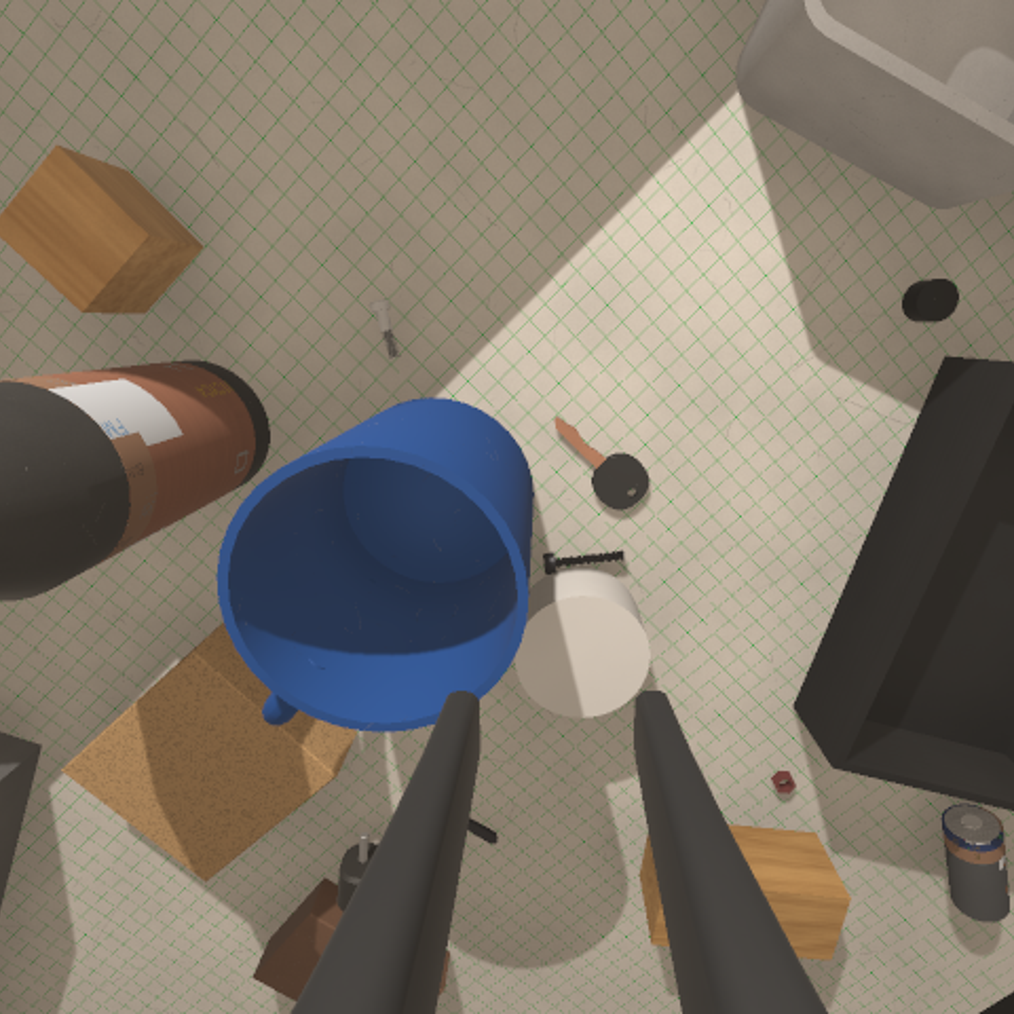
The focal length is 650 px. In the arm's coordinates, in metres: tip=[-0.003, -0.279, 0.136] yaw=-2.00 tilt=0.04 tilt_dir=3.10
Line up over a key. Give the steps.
Key: at (609, 472)
Going straight down, the gripper lands at: (548, 483)
Error right in the picture ≈ 0.027 m
Error up in the picture ≈ 0.007 m
Picture right, in the arm's axes = (cos(yaw), sin(yaw)) = (cos(-2.00), sin(-2.00)) = (-0.416, -0.909)
Picture up, in the arm's axes = (-sin(yaw), cos(yaw)) = (0.909, -0.416)
Move = error right × picture right + error up × picture up = 0.027 × (-0.416, -0.909) + 0.007 × (0.909, -0.416) = (-0.005, -0.027) m
Goal = tip + move = (-0.003, -0.279) + (-0.005, -0.027) = (-0.008, -0.306) m
Length of the move = √((-0.005)² + (-0.027)²) = 0.027 m
Lined up before the move (within 0.02 m)? 0.027 ≥ 0.02, so no
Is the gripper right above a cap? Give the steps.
Cap: at (930, 301)
Going straight down, the gripper lands at: (548, 483)
Error right in the picture ≈ 0.150 m
Error up in the picture ≈ 0.075 m
Picture right, in the arm's axes = (cos(yaw), sin(yaw)) = (cos(-2.00), sin(-2.00)) = (-0.416, -0.909)
Picture up, in the arm's axes = (-sin(yaw), cos(yaw)) = (0.909, -0.416)
Move = error right × picture right + error up × picture up = 0.150 × (-0.416, -0.909) + 0.075 × (0.909, -0.416) = (0.006, -0.168) m
Goal = tip + move = (-0.003, -0.279) + (0.006, -0.168) = (0.003, -0.447) m
Length of the move = √(0.006² + (-0.168)²) = 0.168 m
Lined up (within 0.02 m)? 0.168 ≥ 0.02, so no
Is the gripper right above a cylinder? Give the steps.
Cylinder: at (581, 643)
Going straight down, the gripper lands at: (548, 483)
Error right in the picture ≈ 0.013 m
Error up in the picture ≈ -0.060 m
Picture right, in the arm's axes = (cos(yaw), sin(yaw)) = (cos(-2.00), sin(-2.00)) = (-0.416, -0.909)
Picture up, in the arm's axes = (-sin(yaw), cos(yaw)) = (0.909, -0.416)
Move = error right × picture right + error up × picture up = 0.013 × (-0.416, -0.909) + (-0.060) × (0.909, -0.416) = (-0.060, 0.013) m
Goal = tip + move = (-0.003, -0.279) + (-0.060, 0.013) = (-0.063, -0.266) m
Length of the move = √((-0.060)² + 0.013²) = 0.061 m
Lined up (within 0.02 m)? 0.061 ≥ 0.02, so no
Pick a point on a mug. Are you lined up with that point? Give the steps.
Mug: at (383, 569)
Going straight down, the gripper lands at: (548, 483)
Error right in the picture ≈ -0.073 m
Error up in the picture ≈ -0.036 m
Picture right, in the arm's axes = (cos(yaw), sin(yaw)) = (cos(-2.00), sin(-2.00)) = (-0.416, -0.909)
Picture up, in the arm's axes = (-sin(yaw), cos(yaw)) = (0.909, -0.416)
Move = error right × picture right + error up × picture up = -0.073 × (-0.416, -0.909) + (-0.036) × (0.909, -0.416) = (-0.002, 0.081) m
Goal = tip + move = (-0.003, -0.279) + (-0.002, 0.081) = (-0.005, -0.198) m
Length of the move = √((-0.002)² + 0.081²) = 0.081 m
Lined up (within 0.02 m)? 0.081 ≥ 0.02, so no
